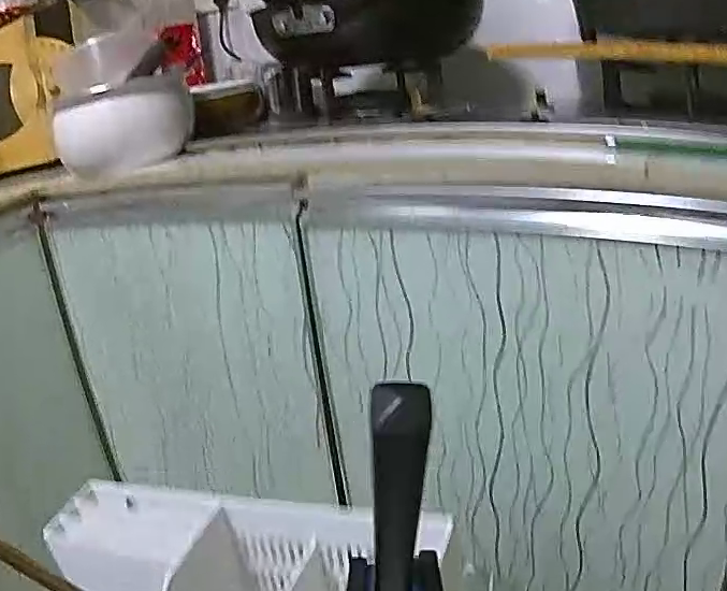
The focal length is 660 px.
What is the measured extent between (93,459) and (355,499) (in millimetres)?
485

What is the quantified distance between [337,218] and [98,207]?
14.02 inches

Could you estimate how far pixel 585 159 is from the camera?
500 mm

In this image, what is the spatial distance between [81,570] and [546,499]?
1.460 ft

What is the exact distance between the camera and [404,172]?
1.898 feet

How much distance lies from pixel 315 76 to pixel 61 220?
41.5 centimetres

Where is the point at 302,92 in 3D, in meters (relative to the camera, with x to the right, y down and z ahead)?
(-0.093, -0.311, 0.974)

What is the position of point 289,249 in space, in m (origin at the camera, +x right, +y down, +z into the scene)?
(-0.074, -0.047, 0.665)

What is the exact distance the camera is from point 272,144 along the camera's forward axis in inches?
28.71

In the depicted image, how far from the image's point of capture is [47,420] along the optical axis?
897mm

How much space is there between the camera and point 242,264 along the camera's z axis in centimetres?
70.3

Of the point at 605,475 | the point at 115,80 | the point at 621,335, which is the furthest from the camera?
the point at 115,80

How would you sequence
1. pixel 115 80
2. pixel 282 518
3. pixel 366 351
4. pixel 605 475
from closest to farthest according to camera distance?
pixel 282 518, pixel 605 475, pixel 366 351, pixel 115 80

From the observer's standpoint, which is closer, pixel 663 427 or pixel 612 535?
pixel 663 427

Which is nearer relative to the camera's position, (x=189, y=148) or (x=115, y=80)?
(x=115, y=80)

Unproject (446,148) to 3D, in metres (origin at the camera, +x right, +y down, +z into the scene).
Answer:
(0.071, -0.130, 0.570)

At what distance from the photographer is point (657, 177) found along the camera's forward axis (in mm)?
465

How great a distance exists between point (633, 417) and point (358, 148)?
35.5 centimetres

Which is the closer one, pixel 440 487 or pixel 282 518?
pixel 282 518

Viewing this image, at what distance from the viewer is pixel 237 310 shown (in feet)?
2.396

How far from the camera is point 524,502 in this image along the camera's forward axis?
0.627m

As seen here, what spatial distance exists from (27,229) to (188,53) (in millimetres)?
500

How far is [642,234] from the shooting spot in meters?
0.483
